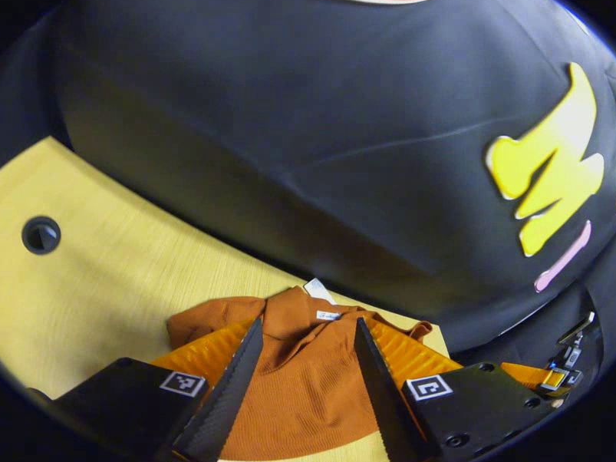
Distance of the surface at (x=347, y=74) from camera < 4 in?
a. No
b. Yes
a. No
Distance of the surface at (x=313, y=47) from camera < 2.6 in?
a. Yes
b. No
b. No
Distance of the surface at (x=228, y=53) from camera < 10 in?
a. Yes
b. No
a. Yes
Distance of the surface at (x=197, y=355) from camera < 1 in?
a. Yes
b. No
b. No
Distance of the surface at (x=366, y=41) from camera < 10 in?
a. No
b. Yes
b. Yes
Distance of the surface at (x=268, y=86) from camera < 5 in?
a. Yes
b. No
b. No
